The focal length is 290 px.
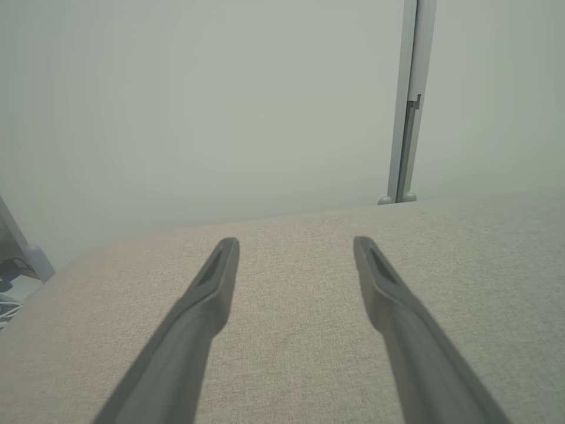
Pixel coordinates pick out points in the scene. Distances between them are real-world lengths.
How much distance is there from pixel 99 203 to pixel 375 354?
75.4cm

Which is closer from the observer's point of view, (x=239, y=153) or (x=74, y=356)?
(x=74, y=356)

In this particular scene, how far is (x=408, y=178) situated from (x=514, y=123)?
316 millimetres

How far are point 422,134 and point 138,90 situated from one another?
69.1 centimetres

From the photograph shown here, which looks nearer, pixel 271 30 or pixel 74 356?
pixel 74 356

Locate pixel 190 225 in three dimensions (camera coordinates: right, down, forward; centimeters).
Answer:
(-24.6, 3.7, 79.3)

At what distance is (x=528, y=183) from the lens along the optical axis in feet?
2.676

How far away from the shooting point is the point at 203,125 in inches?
27.14

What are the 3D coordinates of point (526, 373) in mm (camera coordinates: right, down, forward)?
(198, 132, 209)

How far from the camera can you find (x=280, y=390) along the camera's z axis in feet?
0.734

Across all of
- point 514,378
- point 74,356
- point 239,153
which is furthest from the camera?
point 239,153

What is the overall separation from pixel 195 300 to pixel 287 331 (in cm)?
21.4

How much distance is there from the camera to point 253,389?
22.7 cm

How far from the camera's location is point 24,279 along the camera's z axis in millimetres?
975

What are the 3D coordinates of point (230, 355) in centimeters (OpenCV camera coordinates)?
(-4.7, 12.9, 25.6)

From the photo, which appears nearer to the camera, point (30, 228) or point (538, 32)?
point (538, 32)

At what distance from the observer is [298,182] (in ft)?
2.528

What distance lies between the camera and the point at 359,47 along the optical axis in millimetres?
646

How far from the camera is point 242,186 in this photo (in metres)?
0.763

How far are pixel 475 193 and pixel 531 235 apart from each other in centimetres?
52.3

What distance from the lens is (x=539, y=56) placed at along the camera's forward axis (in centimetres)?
66.5

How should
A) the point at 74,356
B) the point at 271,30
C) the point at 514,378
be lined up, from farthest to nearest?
the point at 271,30 > the point at 74,356 > the point at 514,378

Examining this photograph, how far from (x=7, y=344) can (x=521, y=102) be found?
3.634ft
